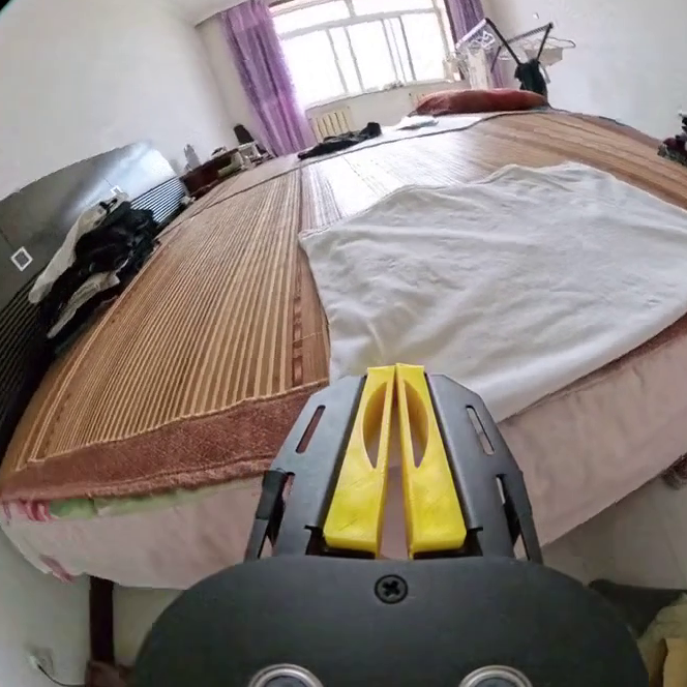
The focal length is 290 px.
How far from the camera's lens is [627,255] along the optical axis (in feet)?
0.782

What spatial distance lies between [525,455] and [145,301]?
0.785 m

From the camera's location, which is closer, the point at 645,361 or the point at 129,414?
the point at 645,361

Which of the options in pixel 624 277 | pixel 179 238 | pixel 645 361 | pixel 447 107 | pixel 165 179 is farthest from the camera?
pixel 165 179

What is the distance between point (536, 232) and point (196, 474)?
482 millimetres

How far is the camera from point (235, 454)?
0.766 feet

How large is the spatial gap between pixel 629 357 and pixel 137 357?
651mm

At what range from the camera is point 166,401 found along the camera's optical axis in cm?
32.3

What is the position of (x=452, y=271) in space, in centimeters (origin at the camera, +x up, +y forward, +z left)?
(8.2, 30.8, -12.0)

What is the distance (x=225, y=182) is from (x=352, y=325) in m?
2.333

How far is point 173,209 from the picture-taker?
1974 millimetres

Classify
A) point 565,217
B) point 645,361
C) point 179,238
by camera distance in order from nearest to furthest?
1. point 645,361
2. point 565,217
3. point 179,238

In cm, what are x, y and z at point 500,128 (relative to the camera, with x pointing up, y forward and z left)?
(83.8, 84.3, -55.4)

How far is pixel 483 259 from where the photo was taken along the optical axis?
0.310 metres

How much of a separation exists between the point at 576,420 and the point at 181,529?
0.369 m

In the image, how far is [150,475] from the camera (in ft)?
0.804

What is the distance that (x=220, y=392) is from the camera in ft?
0.997

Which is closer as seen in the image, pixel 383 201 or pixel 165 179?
pixel 383 201

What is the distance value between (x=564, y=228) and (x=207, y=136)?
3967 mm

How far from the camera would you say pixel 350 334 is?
0.285m

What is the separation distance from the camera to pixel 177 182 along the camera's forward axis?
207.3cm

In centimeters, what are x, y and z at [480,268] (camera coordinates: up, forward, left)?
(8.7, 29.9, -15.0)

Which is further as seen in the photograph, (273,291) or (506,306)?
(273,291)
